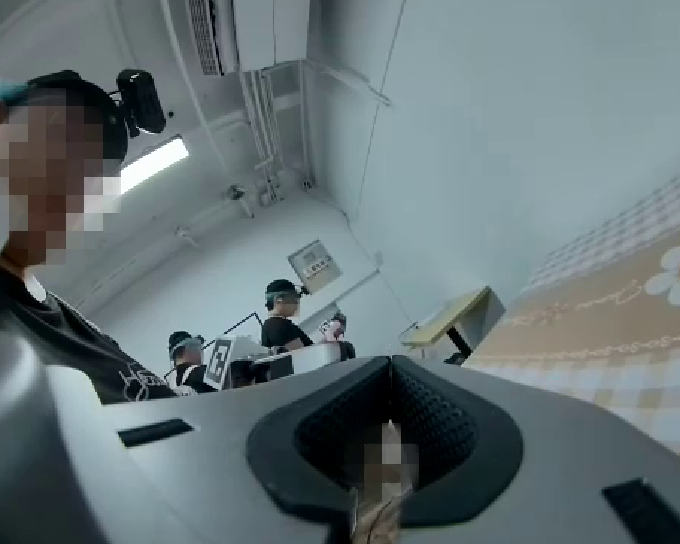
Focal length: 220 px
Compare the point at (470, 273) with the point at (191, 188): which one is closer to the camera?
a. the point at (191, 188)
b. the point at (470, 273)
b
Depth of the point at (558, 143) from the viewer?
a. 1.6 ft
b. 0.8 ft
a
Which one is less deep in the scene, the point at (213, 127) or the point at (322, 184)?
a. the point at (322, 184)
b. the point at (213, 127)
b
